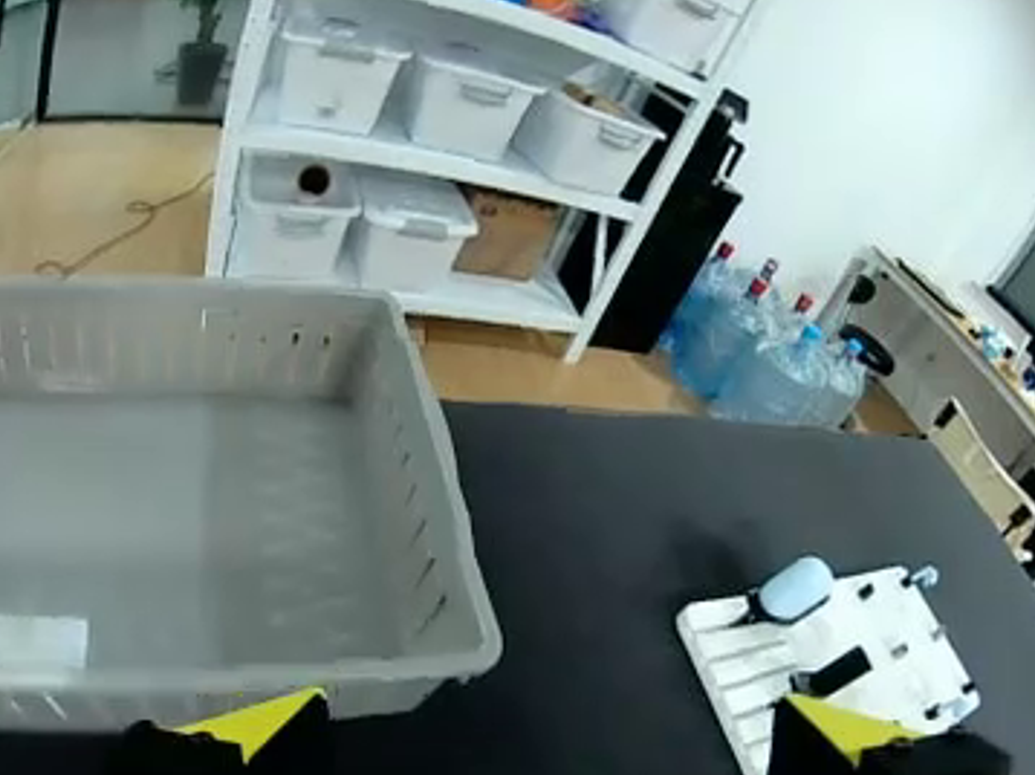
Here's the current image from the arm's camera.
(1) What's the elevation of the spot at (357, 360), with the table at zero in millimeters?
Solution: Its height is 37 mm.
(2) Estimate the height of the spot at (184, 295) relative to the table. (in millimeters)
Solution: Its height is 72 mm.
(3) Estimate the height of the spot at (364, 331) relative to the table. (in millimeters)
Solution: It's 58 mm up.
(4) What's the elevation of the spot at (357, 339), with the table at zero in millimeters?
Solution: It's 52 mm up.
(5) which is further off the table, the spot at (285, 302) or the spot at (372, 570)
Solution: It's the spot at (285, 302).
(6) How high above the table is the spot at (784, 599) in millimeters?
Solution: Its height is 43 mm.
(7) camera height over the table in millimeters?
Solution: It's 268 mm up.
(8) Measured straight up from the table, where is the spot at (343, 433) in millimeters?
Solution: It's 0 mm up.
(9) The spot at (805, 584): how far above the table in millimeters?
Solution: Its height is 56 mm.
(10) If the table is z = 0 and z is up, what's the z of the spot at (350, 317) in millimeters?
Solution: It's 66 mm up.
